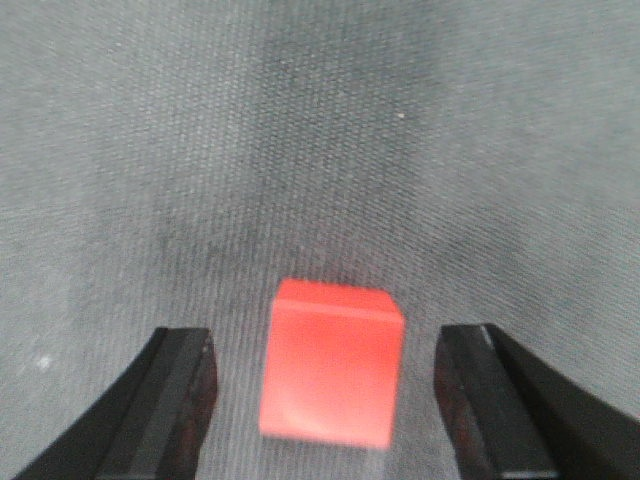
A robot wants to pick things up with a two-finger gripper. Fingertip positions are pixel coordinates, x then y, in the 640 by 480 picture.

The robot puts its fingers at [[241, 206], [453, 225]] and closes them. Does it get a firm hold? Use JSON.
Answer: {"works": false, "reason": "misses"}

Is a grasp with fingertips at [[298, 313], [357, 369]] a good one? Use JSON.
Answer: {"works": false, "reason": "too_narrow"}

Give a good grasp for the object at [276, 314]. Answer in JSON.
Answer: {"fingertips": [[237, 329], [419, 352]]}

